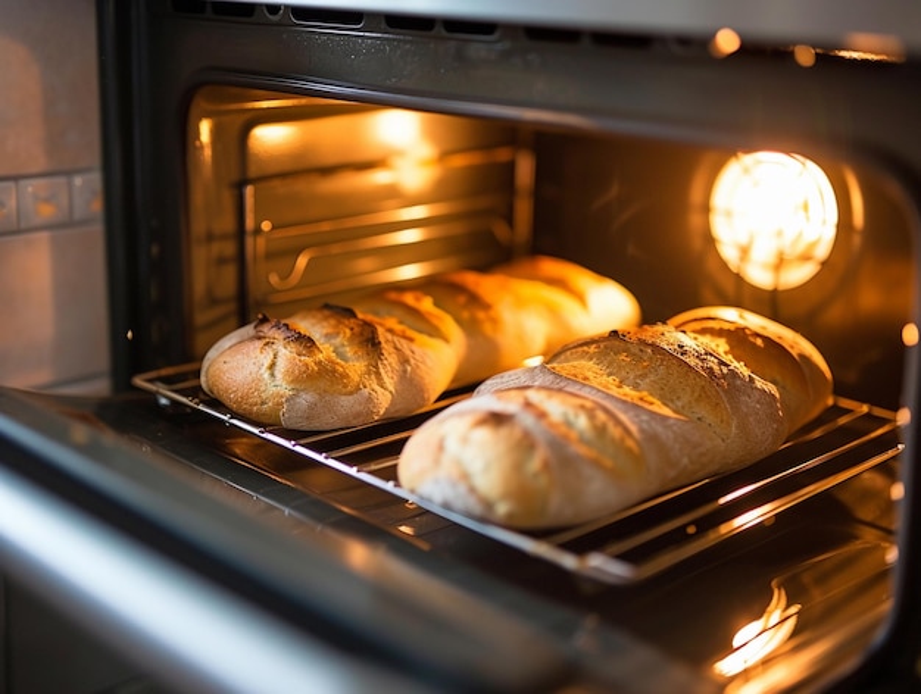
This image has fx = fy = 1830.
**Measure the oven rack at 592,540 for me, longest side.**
approx. 46.6 cm

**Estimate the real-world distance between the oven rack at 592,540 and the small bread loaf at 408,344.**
approx. 20.9 cm

